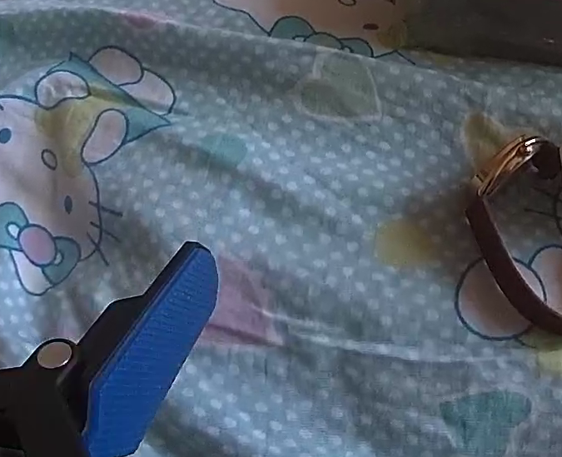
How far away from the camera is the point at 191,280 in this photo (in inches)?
4.27

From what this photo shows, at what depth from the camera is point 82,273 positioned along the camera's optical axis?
0.590ft

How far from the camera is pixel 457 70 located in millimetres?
184

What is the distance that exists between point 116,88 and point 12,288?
0.296 feet

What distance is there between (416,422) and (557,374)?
0.047 m

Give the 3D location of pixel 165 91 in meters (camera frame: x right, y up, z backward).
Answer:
(-0.048, 0.052, -0.197)

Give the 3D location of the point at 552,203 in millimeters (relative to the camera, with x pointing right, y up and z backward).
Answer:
(95, 6, -163)

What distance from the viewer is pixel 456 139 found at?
6.90 inches

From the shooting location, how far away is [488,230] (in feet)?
0.514

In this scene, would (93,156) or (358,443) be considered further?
(93,156)

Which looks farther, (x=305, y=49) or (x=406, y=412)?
(x=305, y=49)

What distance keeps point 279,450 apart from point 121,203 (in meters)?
0.098

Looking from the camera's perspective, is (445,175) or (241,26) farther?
(241,26)

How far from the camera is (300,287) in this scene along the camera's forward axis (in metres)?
0.164

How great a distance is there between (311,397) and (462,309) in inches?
2.17

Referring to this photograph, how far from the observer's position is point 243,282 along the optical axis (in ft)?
0.547

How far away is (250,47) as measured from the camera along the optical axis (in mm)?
183

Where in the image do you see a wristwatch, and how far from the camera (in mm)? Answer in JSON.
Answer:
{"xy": [548, 236], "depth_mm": 159}
